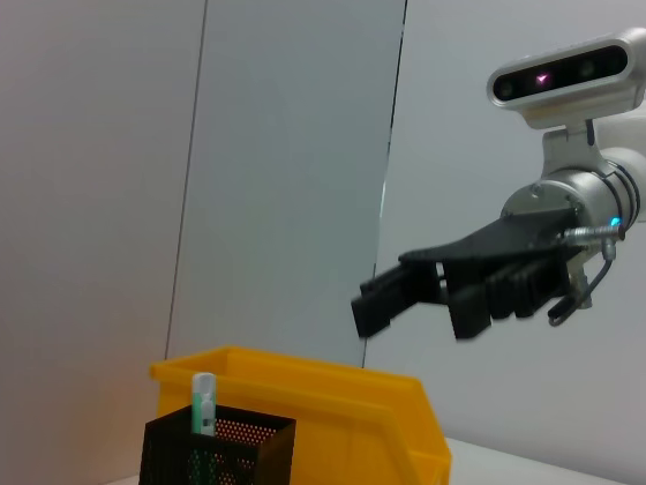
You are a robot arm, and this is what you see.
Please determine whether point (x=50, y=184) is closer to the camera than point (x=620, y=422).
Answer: yes
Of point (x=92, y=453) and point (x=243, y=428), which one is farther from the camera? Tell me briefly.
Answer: point (x=92, y=453)
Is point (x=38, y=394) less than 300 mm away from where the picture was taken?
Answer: no
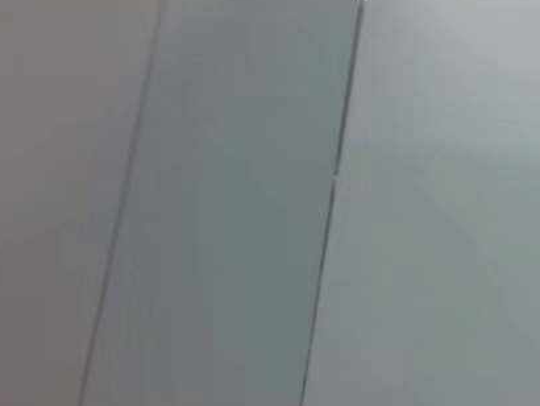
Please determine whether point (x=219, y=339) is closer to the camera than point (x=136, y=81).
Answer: no
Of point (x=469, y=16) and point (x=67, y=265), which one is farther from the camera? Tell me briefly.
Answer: point (x=469, y=16)
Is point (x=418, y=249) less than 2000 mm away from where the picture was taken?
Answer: yes
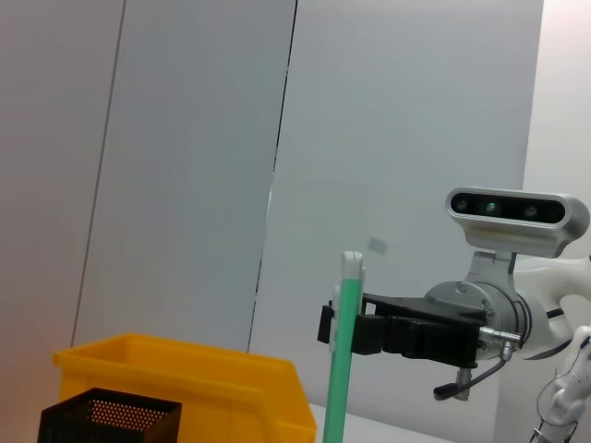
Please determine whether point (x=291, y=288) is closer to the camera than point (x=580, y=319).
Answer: yes
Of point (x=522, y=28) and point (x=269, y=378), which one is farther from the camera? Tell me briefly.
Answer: point (x=522, y=28)
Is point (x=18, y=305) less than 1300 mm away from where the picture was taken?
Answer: yes
